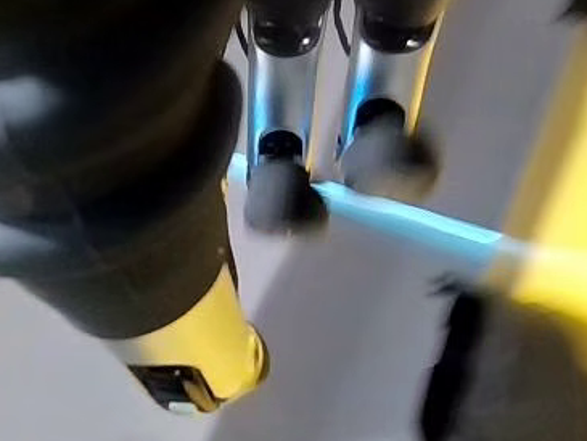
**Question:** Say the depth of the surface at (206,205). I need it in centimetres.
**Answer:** Close to 7.5 cm.

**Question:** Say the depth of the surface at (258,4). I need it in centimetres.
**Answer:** Close to 10.3 cm.

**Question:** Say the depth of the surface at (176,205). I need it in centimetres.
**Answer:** Close to 6.9 cm.

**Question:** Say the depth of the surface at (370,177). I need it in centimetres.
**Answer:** Close to 12.6 cm.

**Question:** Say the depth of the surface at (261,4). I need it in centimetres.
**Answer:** Close to 10.2 cm.

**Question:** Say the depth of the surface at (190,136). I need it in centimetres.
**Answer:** Close to 6.4 cm.

